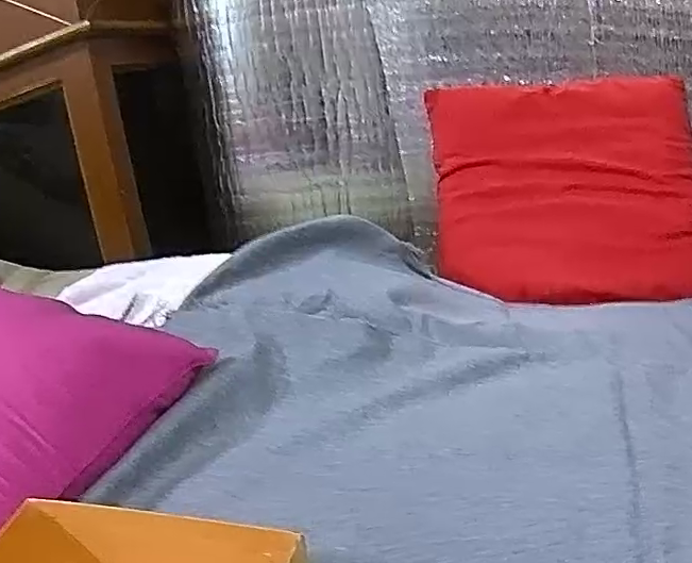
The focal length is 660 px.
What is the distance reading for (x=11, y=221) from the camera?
1.028 meters

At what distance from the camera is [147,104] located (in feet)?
3.417

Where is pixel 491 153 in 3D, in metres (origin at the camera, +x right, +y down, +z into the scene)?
(0.212, -0.196, 0.942)

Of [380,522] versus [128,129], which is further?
[128,129]

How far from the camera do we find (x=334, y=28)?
3.351ft

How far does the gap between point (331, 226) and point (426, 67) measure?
1.327 feet

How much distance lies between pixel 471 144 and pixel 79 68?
1.942ft

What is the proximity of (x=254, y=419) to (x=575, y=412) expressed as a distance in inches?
10.80

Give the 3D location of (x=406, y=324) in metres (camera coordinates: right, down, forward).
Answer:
(0.061, 0.042, 0.661)

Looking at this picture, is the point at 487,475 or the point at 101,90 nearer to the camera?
the point at 487,475

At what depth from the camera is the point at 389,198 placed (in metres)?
1.112

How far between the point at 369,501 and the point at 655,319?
43.0 centimetres

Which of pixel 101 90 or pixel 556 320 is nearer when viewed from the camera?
pixel 556 320

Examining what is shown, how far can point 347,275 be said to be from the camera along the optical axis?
28.67 inches

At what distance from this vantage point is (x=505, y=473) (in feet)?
1.430

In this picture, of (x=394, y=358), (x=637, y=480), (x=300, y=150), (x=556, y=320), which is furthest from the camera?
(x=300, y=150)

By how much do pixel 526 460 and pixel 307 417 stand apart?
0.637 feet

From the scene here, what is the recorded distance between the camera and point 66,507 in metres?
0.356

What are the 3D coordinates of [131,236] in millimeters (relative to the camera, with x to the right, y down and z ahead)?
(-334, -81, 995)

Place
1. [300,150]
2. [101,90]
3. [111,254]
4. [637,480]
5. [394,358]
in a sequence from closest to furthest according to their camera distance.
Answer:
1. [637,480]
2. [394,358]
3. [101,90]
4. [111,254]
5. [300,150]

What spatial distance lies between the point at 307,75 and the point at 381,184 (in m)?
0.224

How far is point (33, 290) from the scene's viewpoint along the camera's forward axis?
872 mm

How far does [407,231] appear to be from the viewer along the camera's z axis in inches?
43.90
